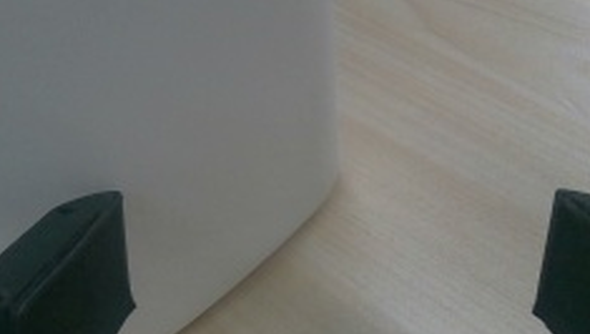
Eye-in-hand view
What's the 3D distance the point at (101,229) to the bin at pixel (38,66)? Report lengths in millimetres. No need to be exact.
34 millimetres
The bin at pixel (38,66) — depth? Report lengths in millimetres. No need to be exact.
96 millimetres
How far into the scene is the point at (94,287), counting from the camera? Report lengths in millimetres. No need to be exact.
80 millimetres
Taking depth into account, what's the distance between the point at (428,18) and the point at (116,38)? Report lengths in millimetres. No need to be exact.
150 millimetres
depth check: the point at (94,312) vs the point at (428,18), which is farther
the point at (428,18)
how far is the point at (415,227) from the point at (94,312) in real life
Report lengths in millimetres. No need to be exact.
105 millimetres
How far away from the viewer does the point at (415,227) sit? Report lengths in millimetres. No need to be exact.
163 millimetres
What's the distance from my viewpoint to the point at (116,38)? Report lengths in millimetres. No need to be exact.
101 millimetres
